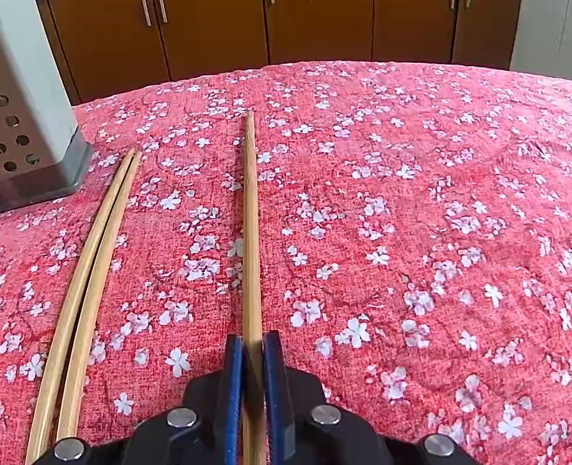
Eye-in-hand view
Looking at this photo, is the spot at (219,426) farther from the camera than the spot at (281,321)?
Options: Yes | No
=> No
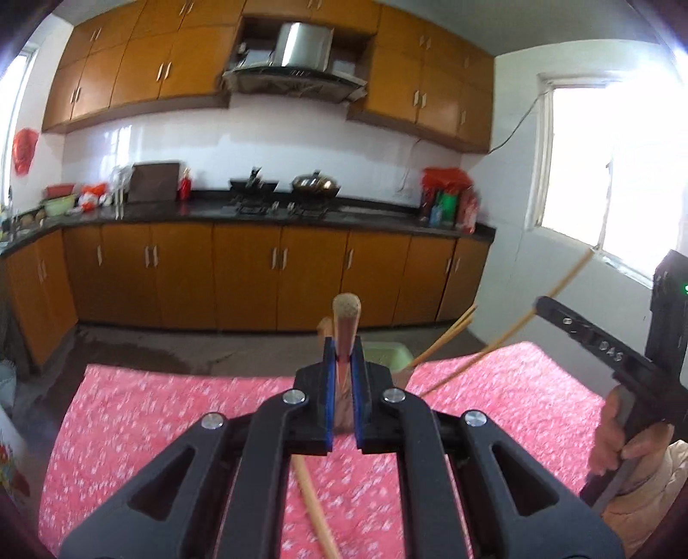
Looking at this photo, is the spot at (272,200) farther from the camera than the spot at (182,221)?
Options: Yes | No
=> Yes
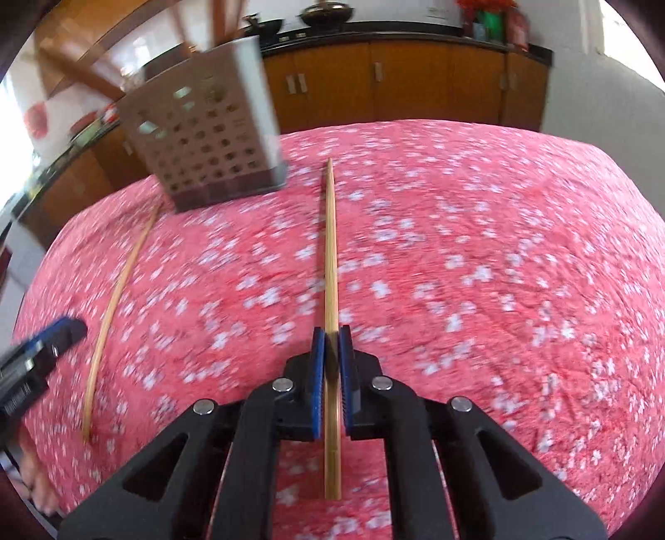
Looking at this photo, is the spot at (320,461) farther from the camera than the spot at (431,423)?
Options: Yes | No
=> Yes
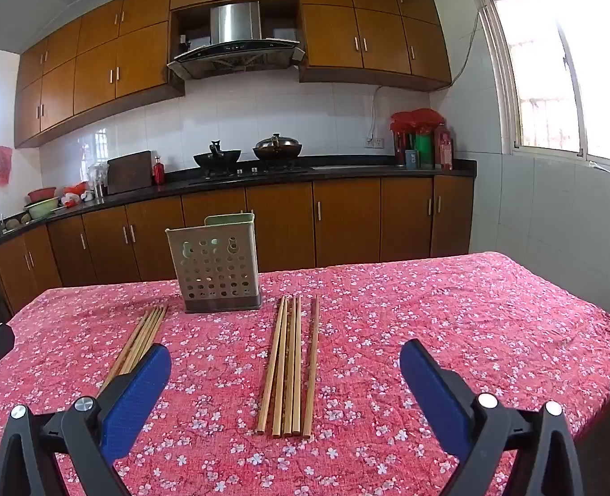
Looking at this photo, is the spot at (221,451) farther from the camera than the spot at (409,416)?
Options: No | Yes
=> No
